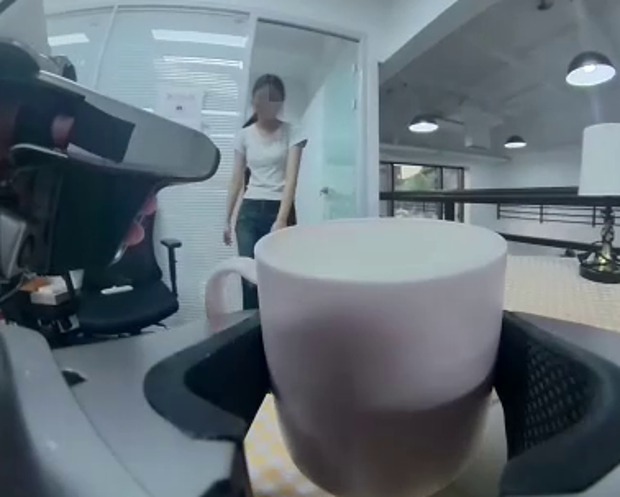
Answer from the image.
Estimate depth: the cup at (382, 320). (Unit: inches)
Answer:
It's 2.0 inches away.
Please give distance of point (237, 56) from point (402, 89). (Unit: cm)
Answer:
Roughly 358.5 centimeters.
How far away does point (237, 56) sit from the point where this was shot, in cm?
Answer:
The camera is 143.6 centimeters from point (237, 56).
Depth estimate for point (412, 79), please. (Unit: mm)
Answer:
About 3360 millimeters from the camera.
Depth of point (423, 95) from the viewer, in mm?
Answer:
3719 millimeters, roughly.
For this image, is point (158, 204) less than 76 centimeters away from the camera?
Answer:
no
